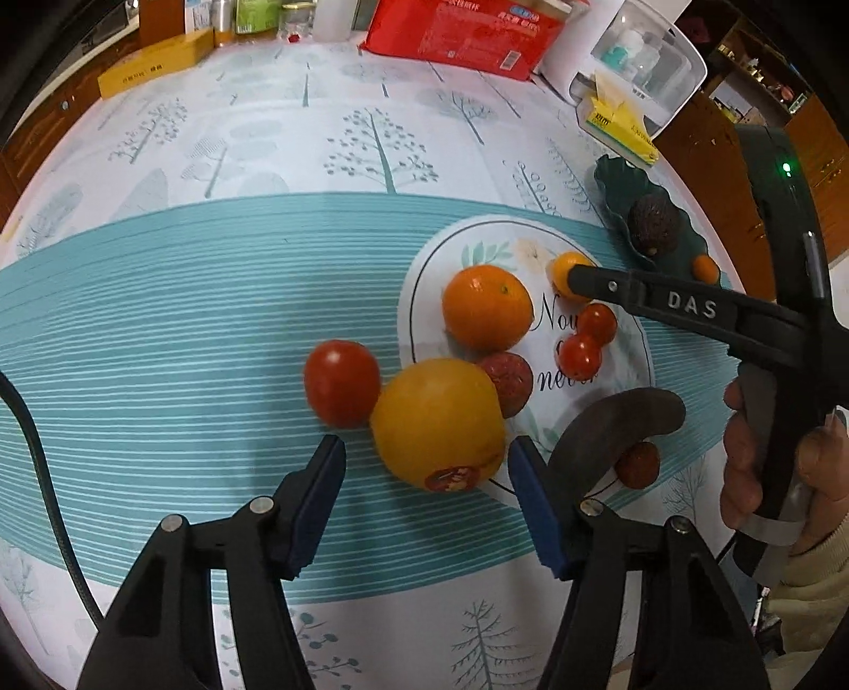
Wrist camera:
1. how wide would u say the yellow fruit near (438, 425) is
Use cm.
4.5 cm.
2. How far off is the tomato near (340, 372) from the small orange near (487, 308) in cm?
7.1 cm.
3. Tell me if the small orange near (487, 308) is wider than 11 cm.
No.
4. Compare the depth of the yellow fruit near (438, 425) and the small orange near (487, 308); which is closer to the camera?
The yellow fruit.
